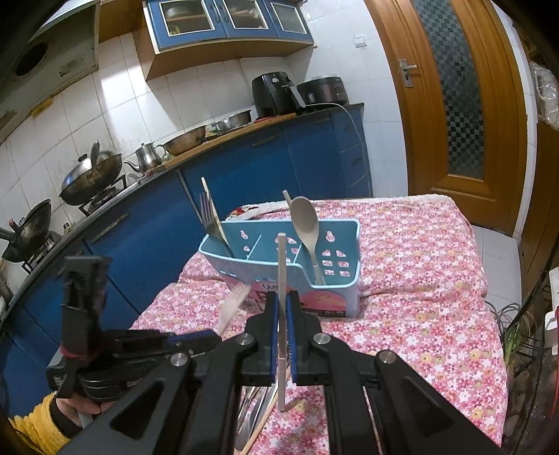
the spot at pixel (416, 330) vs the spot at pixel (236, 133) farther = The spot at pixel (236, 133)
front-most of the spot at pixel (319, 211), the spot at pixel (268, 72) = The spot at pixel (319, 211)
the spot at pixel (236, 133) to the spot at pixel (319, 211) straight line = 46.4 cm
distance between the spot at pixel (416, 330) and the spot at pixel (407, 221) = 22.8 cm
